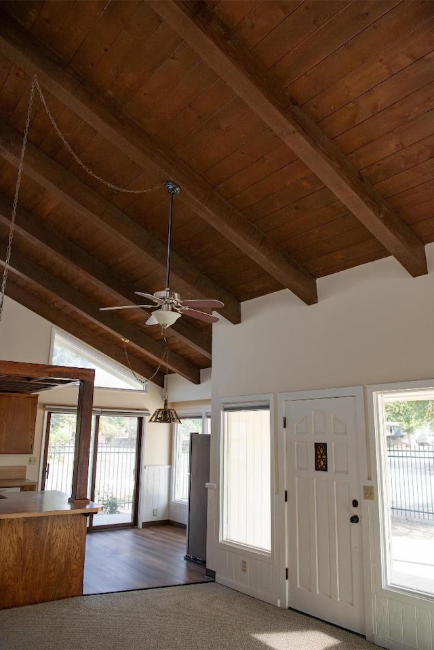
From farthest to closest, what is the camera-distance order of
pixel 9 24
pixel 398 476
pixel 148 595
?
pixel 148 595
pixel 398 476
pixel 9 24

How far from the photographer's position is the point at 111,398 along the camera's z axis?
866 centimetres

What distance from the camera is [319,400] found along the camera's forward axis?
4.82 meters

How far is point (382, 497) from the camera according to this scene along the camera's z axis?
4.14 m

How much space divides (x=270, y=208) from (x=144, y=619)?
384cm

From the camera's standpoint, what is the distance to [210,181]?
439cm

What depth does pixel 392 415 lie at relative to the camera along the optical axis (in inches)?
169

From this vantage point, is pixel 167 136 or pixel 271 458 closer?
pixel 167 136

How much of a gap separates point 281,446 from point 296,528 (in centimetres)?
79

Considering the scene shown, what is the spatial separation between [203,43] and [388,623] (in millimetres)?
4390

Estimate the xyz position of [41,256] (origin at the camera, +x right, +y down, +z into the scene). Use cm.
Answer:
(-235, -91, 658)

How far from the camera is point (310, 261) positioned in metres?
4.95

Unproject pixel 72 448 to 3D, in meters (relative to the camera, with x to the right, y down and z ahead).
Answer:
(-2.42, 2.07, 8.25)

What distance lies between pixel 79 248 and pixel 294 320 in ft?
9.19

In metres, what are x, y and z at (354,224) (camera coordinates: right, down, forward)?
(1.21, -0.88, 4.33)

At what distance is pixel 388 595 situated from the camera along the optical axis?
394 centimetres

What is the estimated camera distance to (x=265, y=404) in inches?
213

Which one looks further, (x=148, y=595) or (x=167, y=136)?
(x=148, y=595)

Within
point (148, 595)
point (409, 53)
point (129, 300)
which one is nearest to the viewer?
point (409, 53)

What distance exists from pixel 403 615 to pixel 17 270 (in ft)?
18.4

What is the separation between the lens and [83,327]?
26.8 ft

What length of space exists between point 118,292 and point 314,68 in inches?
151

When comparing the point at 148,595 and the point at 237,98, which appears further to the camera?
the point at 148,595
